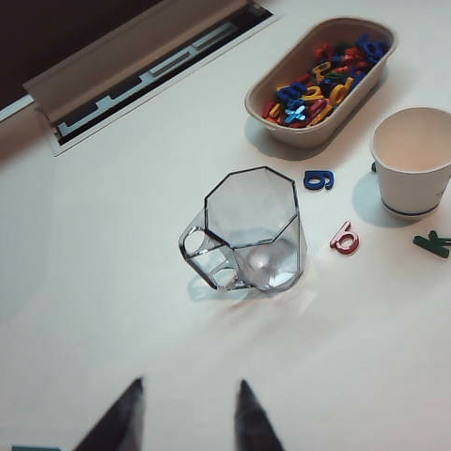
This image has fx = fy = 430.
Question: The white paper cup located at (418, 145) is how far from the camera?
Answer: 387 millimeters

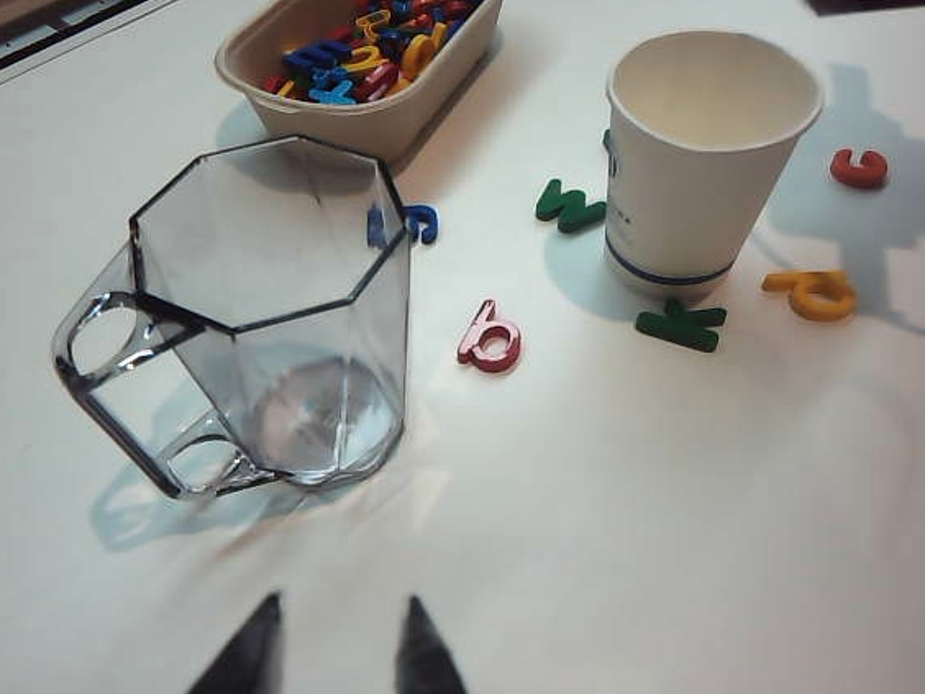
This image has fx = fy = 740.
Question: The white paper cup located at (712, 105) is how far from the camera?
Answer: 299 millimeters

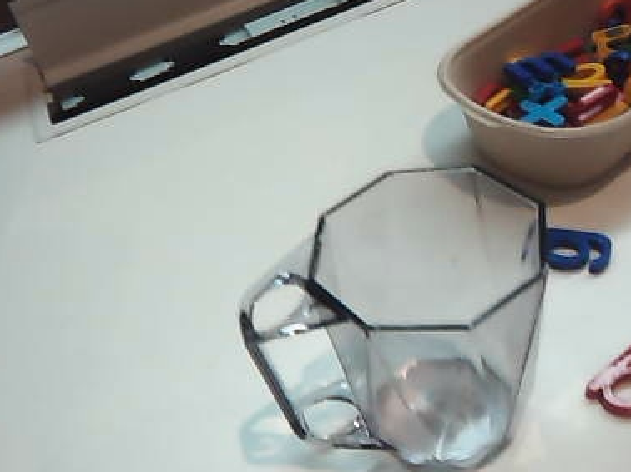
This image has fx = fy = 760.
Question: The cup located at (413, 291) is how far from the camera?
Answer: 313 millimeters

